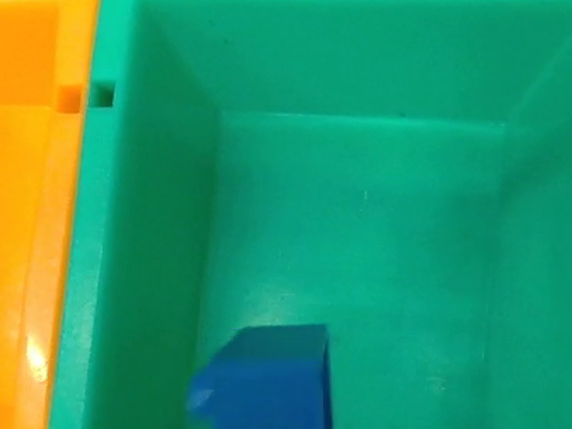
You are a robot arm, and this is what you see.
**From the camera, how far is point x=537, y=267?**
~5.6 in

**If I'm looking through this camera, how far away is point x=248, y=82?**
~7.0 in

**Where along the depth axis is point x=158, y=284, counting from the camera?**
~6.2 in

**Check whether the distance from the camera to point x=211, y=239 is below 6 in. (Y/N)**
N

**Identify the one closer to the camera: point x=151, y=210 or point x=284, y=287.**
point x=151, y=210

